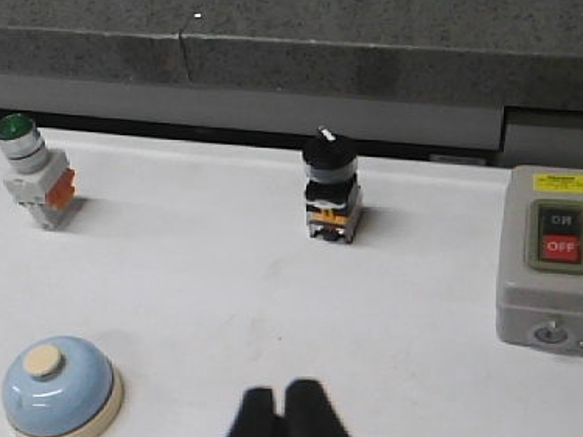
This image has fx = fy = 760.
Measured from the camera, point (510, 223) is 421 mm away.
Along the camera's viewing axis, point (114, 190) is 556 mm out.
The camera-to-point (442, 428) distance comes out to 385 mm.
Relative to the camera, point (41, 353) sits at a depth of 402 mm.
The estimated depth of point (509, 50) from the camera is 458 mm.
